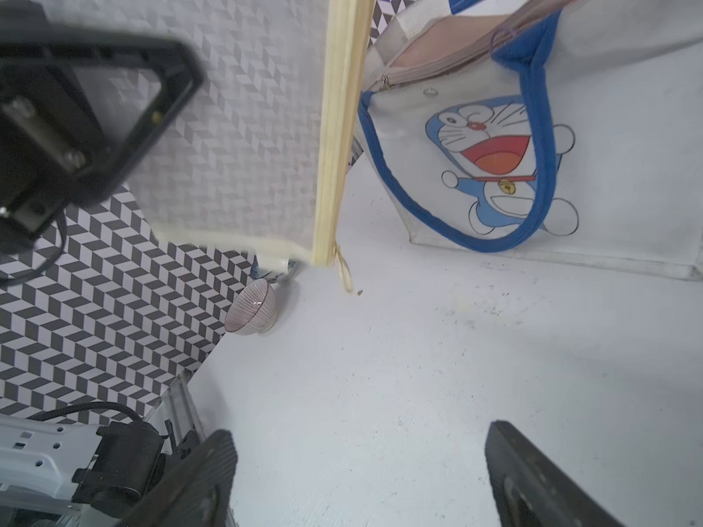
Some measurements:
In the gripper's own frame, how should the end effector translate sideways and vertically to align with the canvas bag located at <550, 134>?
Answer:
0.131 meters to the right / 0.079 meters up
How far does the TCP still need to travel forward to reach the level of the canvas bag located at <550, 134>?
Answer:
0.151 meters
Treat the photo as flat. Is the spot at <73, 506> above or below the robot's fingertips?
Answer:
below
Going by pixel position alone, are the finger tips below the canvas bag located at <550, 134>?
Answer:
yes
